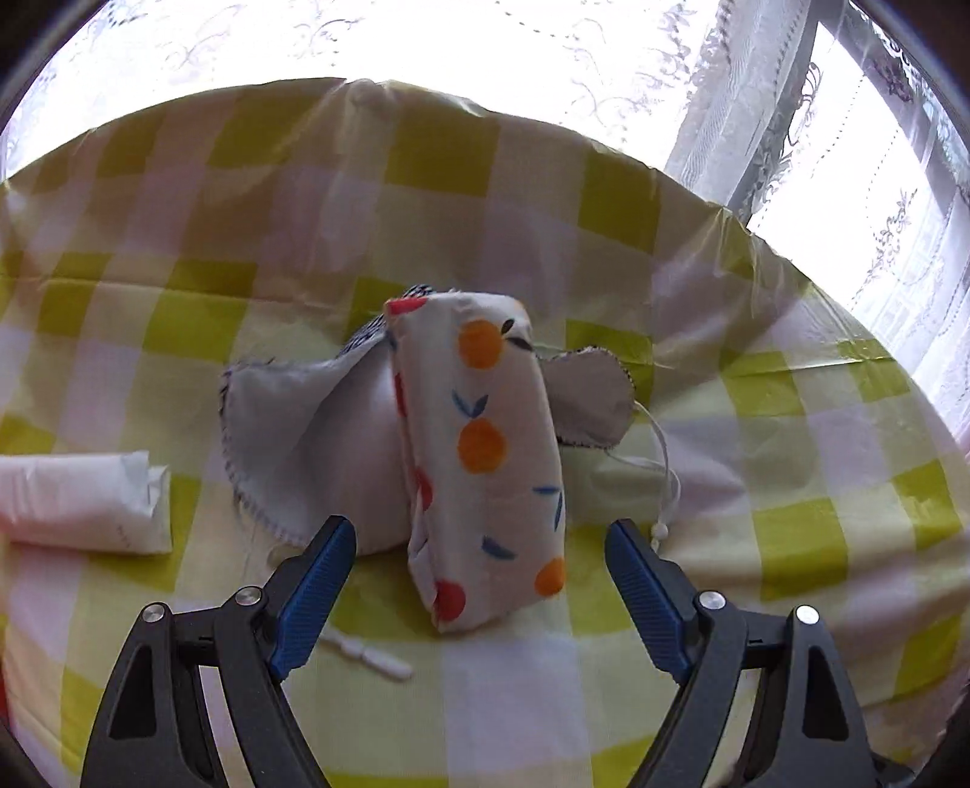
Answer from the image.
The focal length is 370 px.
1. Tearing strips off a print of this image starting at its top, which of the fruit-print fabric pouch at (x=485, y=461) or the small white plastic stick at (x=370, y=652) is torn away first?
the fruit-print fabric pouch
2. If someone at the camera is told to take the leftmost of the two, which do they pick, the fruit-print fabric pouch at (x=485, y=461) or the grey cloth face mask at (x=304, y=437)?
the grey cloth face mask
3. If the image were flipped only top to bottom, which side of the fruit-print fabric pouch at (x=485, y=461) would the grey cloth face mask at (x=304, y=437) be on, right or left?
left
